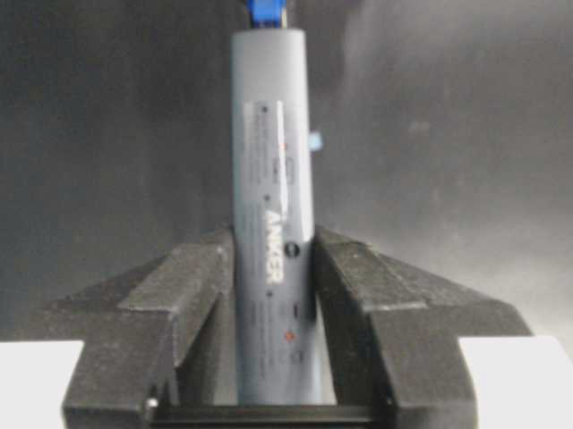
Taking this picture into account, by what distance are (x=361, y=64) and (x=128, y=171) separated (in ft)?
0.368

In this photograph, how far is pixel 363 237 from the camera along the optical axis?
24.9 centimetres

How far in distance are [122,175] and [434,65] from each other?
0.145m

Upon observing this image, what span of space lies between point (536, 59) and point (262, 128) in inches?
6.13

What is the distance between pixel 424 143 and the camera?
0.813ft

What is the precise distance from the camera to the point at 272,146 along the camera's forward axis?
0.146 m

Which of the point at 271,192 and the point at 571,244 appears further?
the point at 571,244

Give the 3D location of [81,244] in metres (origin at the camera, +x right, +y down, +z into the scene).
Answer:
(-0.087, 0.015, 0.253)

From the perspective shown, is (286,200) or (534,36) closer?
(286,200)

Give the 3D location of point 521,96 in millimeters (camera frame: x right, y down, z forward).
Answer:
(105, -49, 244)

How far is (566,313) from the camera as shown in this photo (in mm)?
243

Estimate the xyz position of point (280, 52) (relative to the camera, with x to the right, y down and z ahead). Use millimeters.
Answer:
(1, -42, 149)

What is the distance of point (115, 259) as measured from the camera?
10.02 inches

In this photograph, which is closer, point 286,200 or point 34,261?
point 286,200

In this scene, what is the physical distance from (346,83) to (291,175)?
0.113m

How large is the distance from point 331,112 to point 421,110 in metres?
0.039

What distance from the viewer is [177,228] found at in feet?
0.831

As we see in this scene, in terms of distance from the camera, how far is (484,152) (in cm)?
24.7

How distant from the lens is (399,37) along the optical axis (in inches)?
9.60

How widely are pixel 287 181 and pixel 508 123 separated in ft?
0.468

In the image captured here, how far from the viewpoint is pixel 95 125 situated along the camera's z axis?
25.0 centimetres
